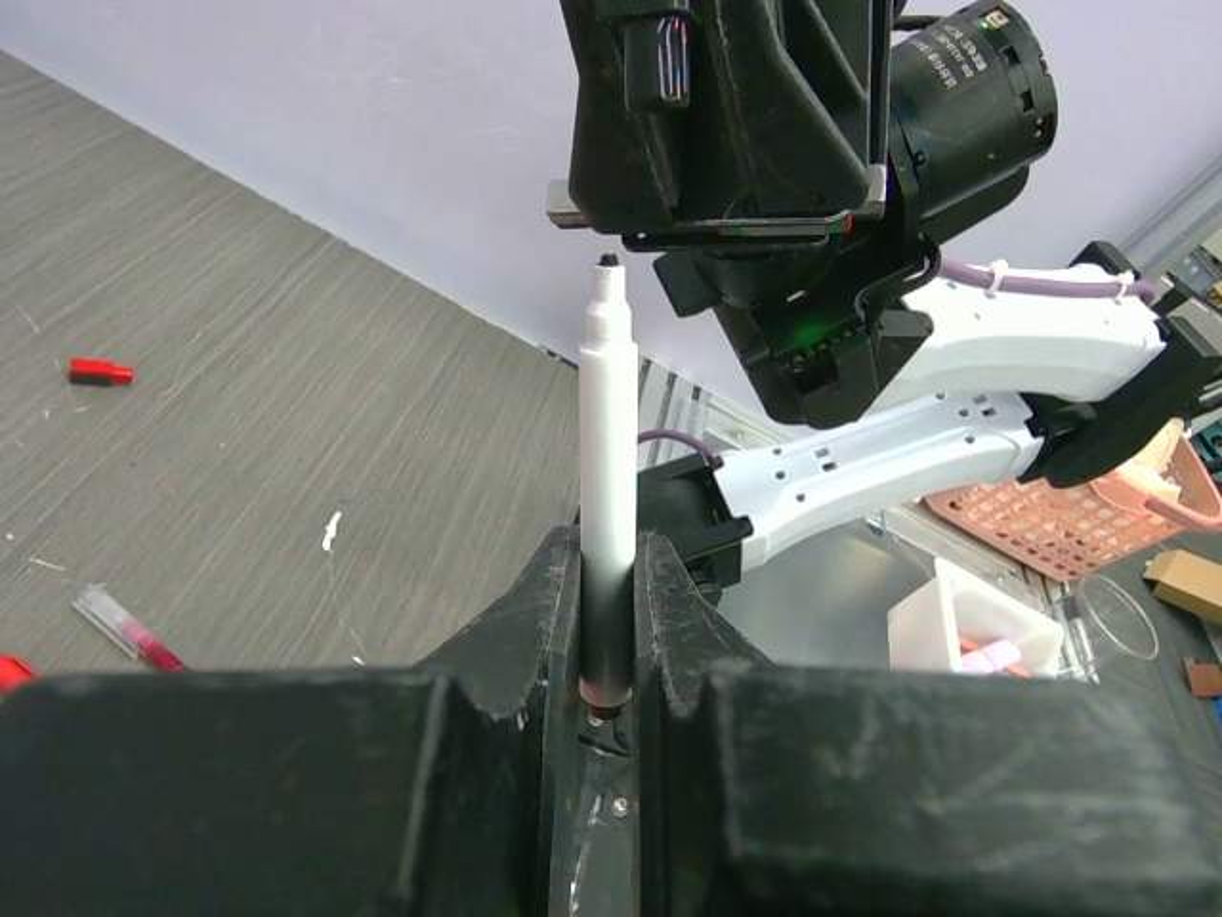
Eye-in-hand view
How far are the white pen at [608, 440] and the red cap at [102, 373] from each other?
47.8 cm.

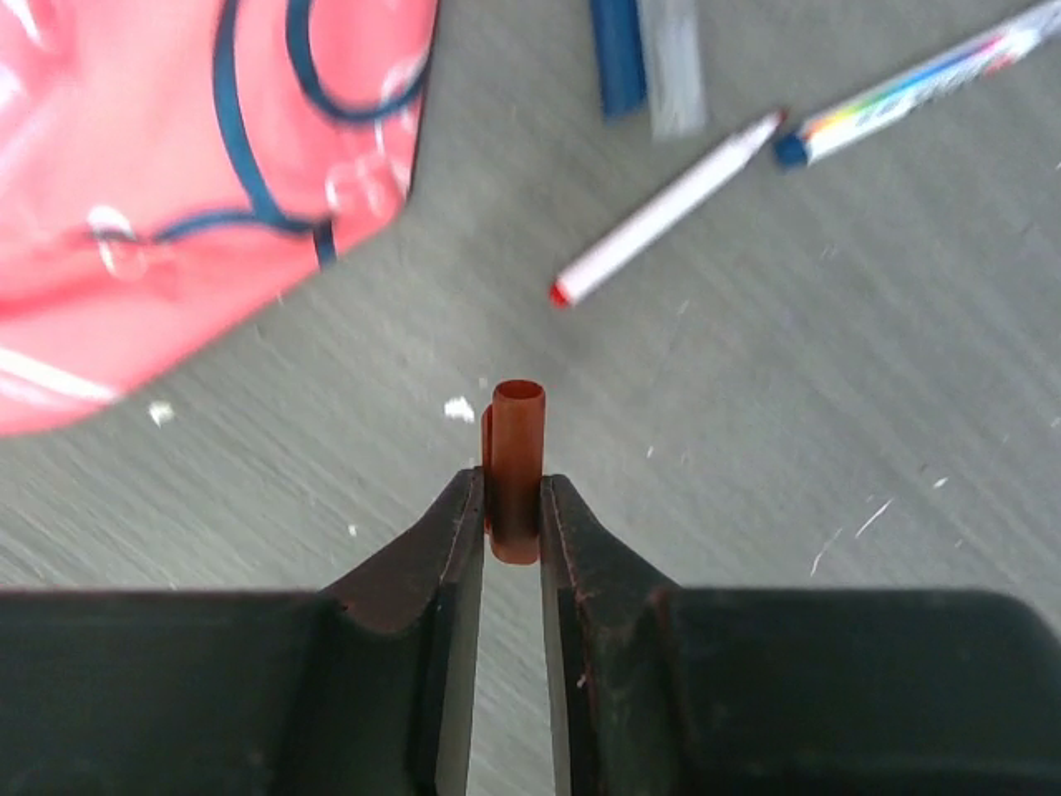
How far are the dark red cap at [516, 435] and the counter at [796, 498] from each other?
14.2 cm.

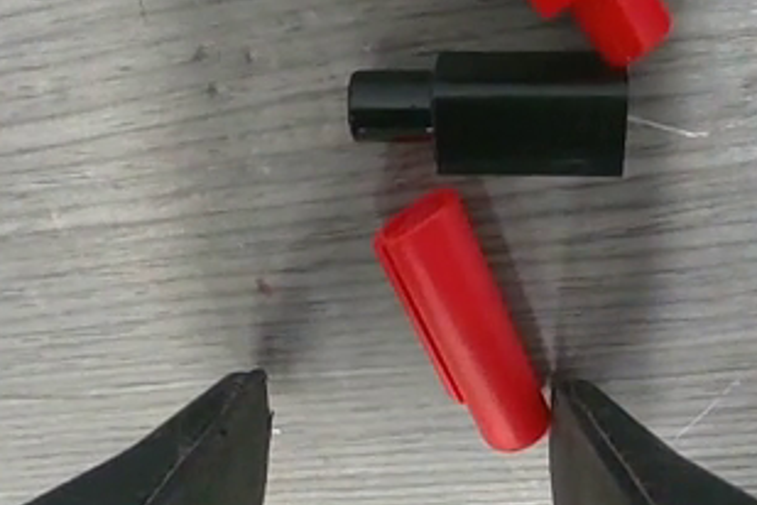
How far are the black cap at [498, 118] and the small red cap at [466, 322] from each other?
3.2 cm.

